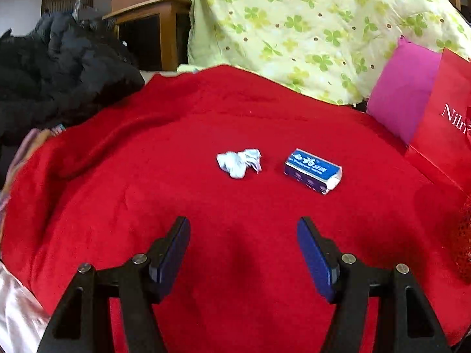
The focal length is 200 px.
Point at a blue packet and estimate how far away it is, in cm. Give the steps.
Location: (313, 170)
Edge pixels: (305, 185), (320, 157)
Span in the image = sqrt((320 - 305)^2 + (185 - 157)^2) = 32 px
True span: about 5.4 cm
Depth = focal length * true span / span in the image = 200 * 5.4 / 32 = 33.8 cm
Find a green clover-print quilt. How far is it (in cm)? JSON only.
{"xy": [307, 17], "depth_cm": 73.1}
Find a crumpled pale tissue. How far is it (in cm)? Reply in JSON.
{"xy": [239, 162], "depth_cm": 34.4}
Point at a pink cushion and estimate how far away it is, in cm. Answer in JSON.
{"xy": [402, 95], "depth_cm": 45.4}
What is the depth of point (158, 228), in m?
0.252
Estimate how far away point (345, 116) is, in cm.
60.1
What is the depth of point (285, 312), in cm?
17.3
